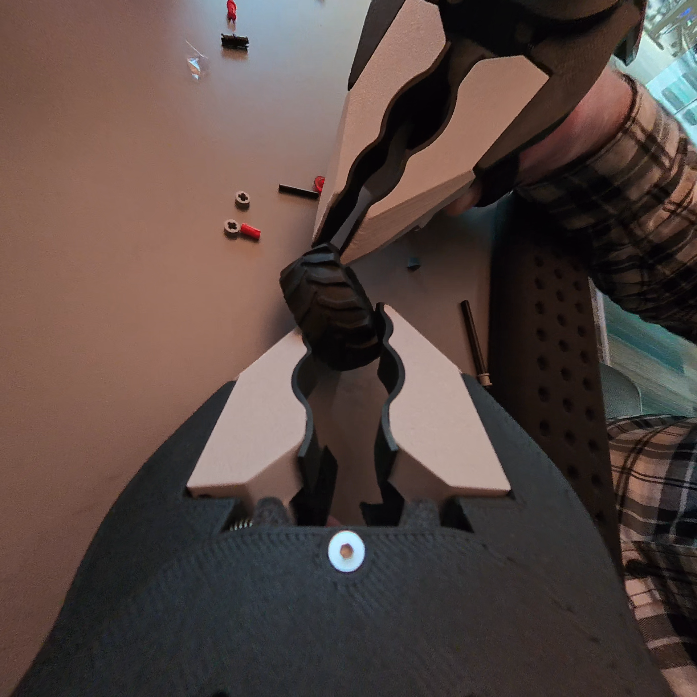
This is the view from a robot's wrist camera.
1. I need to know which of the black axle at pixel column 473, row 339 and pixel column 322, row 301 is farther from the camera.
Probably the black axle at pixel column 473, row 339.
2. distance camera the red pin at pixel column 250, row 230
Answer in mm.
Roughly 152 millimeters from the viewpoint.
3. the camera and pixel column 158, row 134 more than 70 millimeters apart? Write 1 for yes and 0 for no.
1
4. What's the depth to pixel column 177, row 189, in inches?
5.8 inches or so.
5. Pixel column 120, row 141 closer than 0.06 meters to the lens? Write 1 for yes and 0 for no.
0
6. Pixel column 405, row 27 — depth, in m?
Roughly 0.116 meters from the viewpoint.
